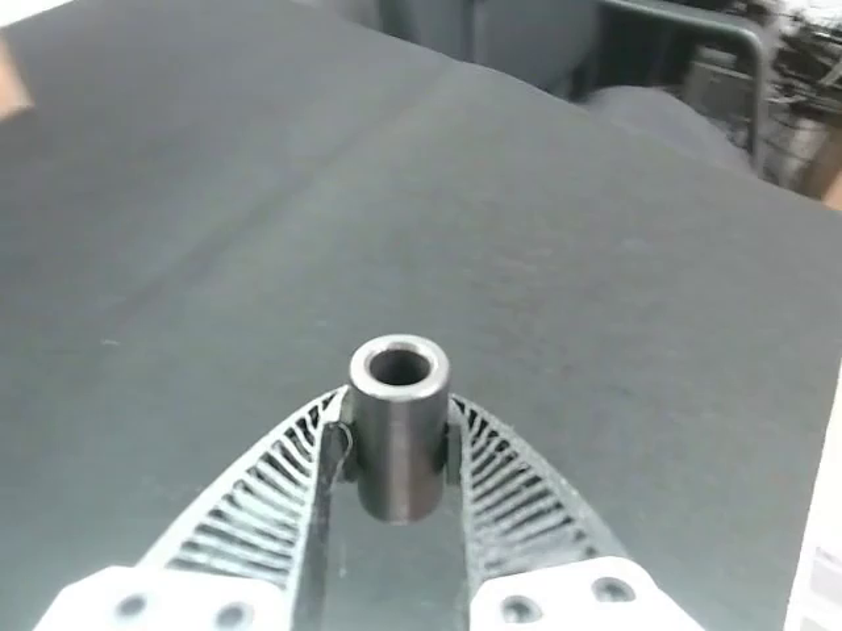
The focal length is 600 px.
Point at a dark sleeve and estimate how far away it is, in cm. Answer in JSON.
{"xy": [397, 447], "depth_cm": 11.7}
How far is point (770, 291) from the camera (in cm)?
32.4
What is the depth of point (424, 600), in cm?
21.1
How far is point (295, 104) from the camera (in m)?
0.421
